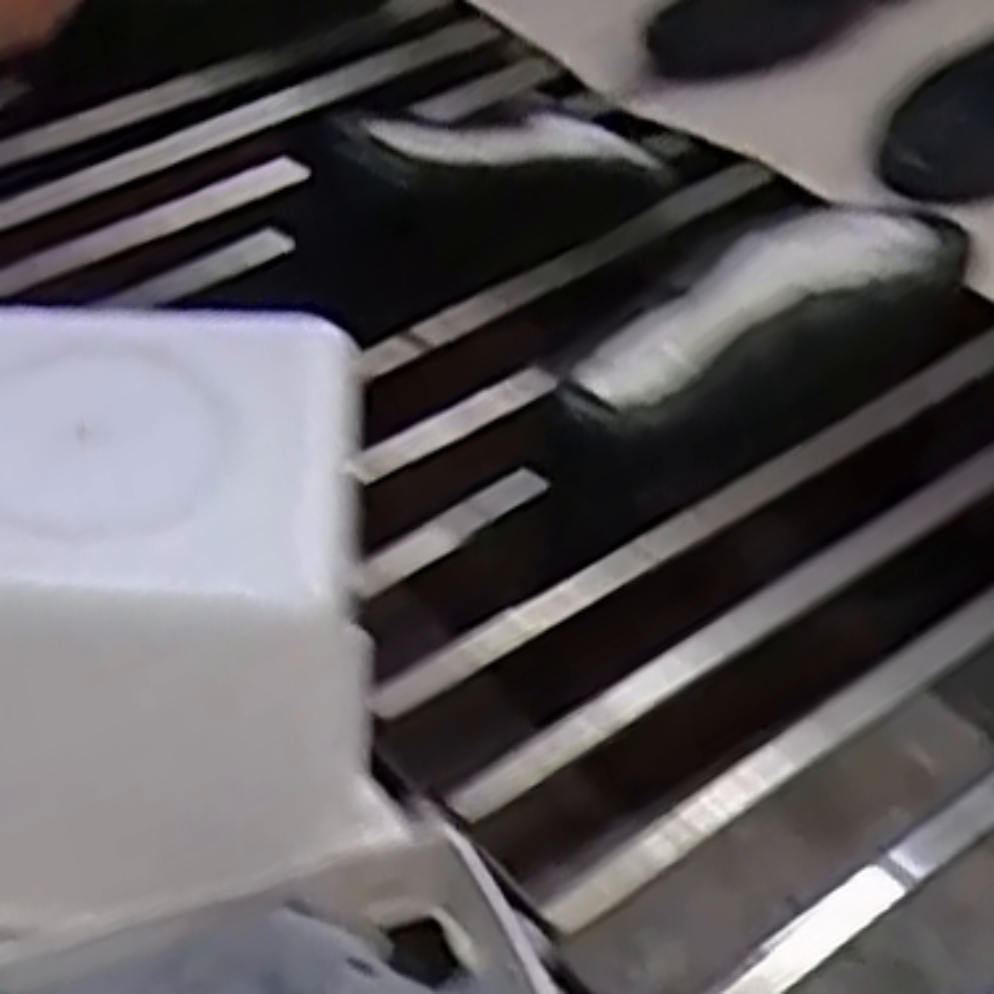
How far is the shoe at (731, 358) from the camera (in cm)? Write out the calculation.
Edge pixels: (556, 507), (963, 233)
Real size across the line of sight ≈ 23.0 cm
Size in the image = √((963 - 556)² + (507 - 233)²) = 491 px
Focal length ≈ 1620 px
Depth = focal length · real size / size in the image = 1620 · 23.0 / 491 = 75.9 cm
